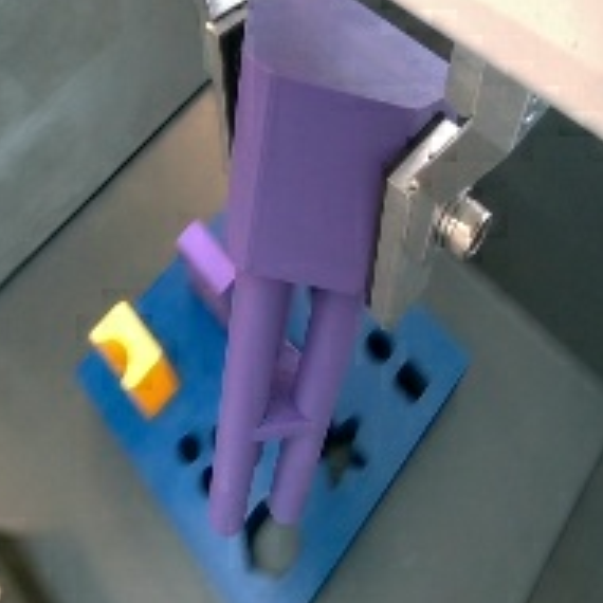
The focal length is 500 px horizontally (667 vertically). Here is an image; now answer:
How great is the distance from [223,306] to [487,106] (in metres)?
0.301

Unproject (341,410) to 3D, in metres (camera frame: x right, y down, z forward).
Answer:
(0.031, 0.064, 0.383)

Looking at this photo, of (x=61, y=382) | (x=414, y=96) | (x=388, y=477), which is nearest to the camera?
(x=414, y=96)

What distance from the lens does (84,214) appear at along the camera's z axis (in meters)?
0.519

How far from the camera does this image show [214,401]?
15.34 inches

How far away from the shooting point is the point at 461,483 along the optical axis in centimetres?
40.9

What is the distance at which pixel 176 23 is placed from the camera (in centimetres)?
55.5

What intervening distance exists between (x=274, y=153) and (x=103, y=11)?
1.606 feet

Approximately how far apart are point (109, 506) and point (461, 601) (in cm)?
29.1

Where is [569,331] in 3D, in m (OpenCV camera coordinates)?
(0.236, 0.020, 0.436)

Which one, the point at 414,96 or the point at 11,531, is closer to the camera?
the point at 414,96

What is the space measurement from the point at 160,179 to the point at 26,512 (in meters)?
0.274

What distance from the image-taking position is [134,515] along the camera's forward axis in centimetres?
40.9

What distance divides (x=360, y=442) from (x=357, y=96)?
0.935 ft

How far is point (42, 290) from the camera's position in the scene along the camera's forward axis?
1.604 ft

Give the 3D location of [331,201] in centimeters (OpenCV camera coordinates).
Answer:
(0.8, -1.9, 12.6)

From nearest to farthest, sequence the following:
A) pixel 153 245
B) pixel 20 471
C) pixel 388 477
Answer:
1. pixel 388 477
2. pixel 20 471
3. pixel 153 245

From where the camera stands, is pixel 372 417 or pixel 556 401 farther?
pixel 556 401

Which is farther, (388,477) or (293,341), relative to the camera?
(293,341)

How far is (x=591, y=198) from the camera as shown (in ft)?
1.235

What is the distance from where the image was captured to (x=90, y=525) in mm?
407

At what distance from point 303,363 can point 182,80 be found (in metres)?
0.462

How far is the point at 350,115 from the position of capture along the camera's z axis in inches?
4.61
